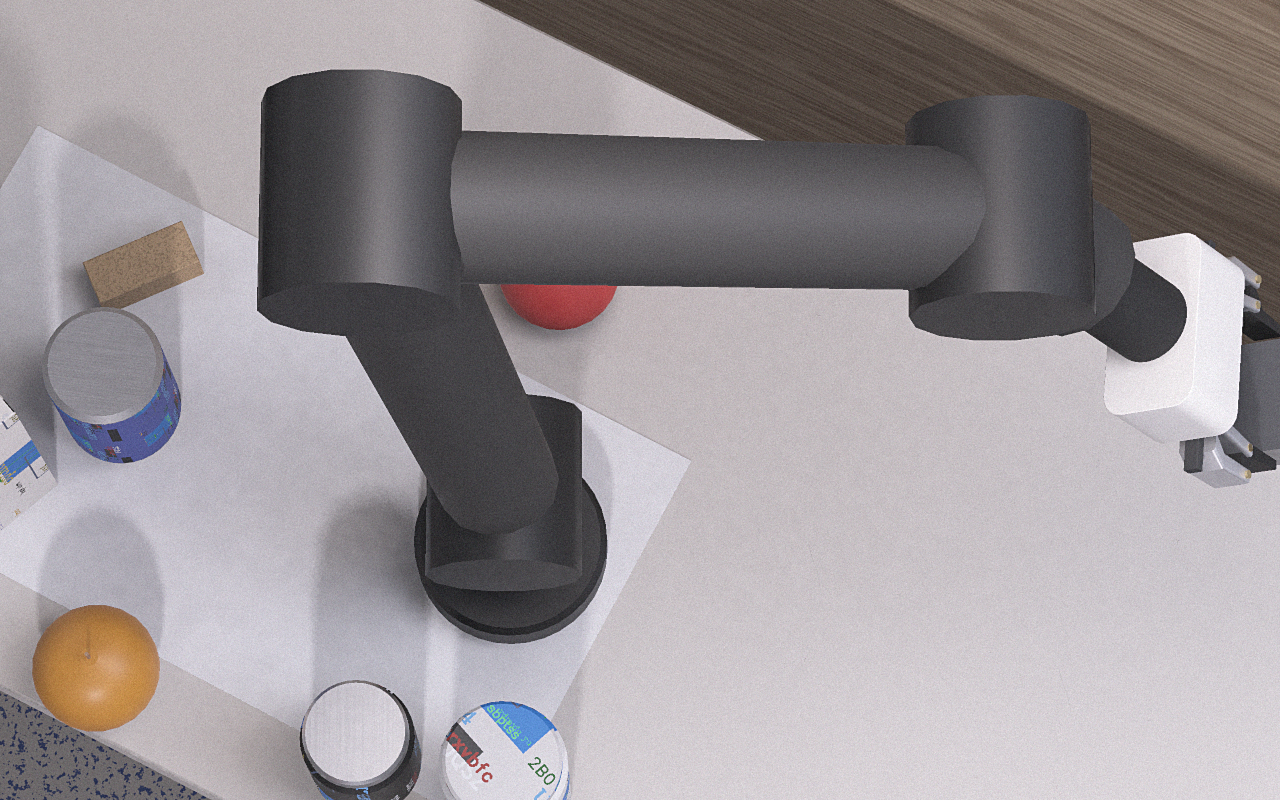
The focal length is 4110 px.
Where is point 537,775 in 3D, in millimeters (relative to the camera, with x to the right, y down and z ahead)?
(-60, 220, 2403)

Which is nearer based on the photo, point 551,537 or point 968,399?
point 551,537

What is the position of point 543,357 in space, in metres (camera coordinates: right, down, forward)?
(-0.061, -0.027, 2.614)

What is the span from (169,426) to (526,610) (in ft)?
0.84

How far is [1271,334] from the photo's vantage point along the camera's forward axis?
2223 mm

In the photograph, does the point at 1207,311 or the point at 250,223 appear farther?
the point at 250,223

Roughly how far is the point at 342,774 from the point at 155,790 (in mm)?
1003

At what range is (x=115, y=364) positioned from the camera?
2.50m

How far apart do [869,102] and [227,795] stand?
0.78 m

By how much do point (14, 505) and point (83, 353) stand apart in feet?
0.40

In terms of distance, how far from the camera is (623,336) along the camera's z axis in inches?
103.06

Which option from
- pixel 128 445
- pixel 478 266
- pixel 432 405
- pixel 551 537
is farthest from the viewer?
pixel 128 445

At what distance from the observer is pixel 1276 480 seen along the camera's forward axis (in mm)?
2595

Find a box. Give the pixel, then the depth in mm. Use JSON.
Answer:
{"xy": [143, 267], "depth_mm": 2597}

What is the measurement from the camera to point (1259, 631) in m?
2.57

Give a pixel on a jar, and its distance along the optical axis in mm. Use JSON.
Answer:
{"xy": [360, 743], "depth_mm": 2444}

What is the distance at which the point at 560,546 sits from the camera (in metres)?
2.39

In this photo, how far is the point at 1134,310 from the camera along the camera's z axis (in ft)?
6.83

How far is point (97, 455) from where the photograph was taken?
2.58 m
